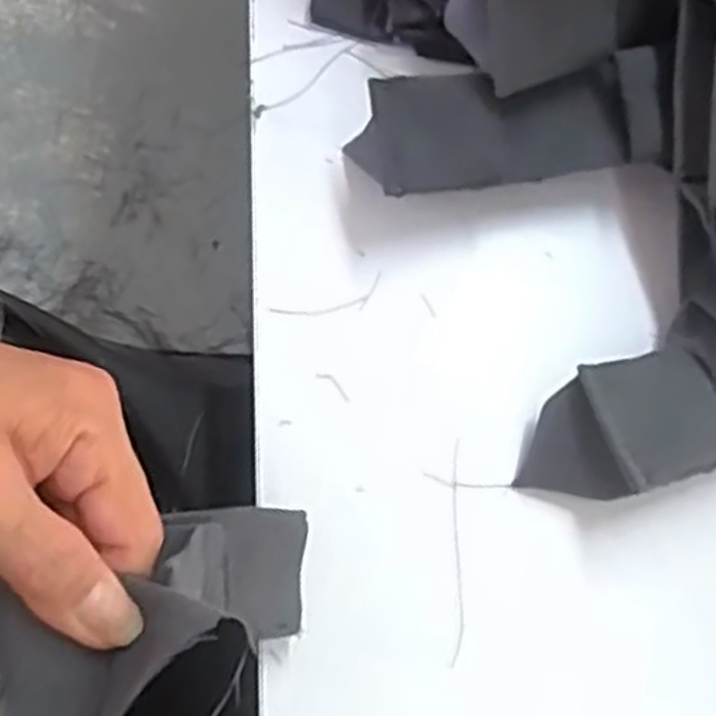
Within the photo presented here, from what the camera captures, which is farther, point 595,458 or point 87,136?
point 87,136

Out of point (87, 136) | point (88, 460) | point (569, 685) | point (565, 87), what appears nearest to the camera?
point (88, 460)

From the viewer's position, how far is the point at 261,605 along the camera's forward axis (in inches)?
12.55

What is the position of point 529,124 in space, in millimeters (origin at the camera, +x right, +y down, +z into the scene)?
(65, -91, 370)

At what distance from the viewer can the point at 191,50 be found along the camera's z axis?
52.08 inches

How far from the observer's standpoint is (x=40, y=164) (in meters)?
1.272

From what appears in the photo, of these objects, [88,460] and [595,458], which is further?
[595,458]

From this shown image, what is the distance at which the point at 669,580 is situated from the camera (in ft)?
1.164

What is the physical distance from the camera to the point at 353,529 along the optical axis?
1.158 feet

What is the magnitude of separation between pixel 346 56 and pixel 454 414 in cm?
16.7

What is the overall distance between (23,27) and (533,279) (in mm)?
1224

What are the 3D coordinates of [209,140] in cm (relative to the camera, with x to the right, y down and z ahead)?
(-20.5, -29.7, 125.9)

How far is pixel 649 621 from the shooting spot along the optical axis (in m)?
0.350

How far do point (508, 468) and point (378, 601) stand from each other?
2.71 inches

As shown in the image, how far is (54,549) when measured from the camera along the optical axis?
22.6cm

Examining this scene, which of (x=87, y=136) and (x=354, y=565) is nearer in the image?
(x=354, y=565)

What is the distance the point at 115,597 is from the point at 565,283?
0.753 feet

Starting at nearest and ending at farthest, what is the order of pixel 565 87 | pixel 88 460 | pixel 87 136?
1. pixel 88 460
2. pixel 565 87
3. pixel 87 136

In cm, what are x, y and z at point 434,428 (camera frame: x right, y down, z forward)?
(2.8, 2.5, 36.6)

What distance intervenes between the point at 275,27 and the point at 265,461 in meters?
0.198

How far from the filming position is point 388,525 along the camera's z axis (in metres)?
0.354

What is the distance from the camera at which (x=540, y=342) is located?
1.258ft

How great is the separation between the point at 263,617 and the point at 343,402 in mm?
87
